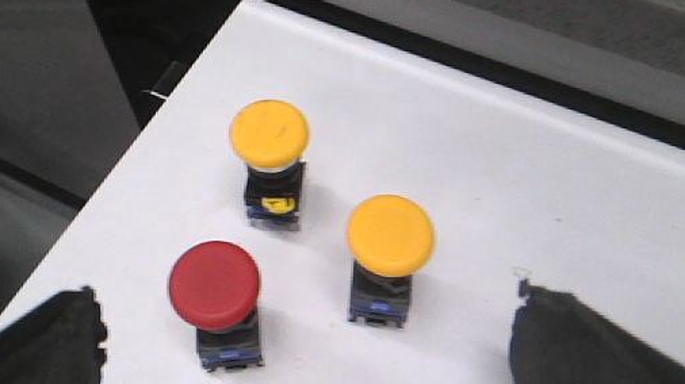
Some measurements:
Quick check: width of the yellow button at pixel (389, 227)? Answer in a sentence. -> The yellow button at pixel (389, 227) measures 1.4 inches across.
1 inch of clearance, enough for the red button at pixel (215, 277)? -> No.
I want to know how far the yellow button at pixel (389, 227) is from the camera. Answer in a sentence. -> The yellow button at pixel (389, 227) has a depth from the camera of 11.2 inches.
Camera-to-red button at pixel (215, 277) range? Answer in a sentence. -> The distance between the lens and the red button at pixel (215, 277) is 10.8 inches.
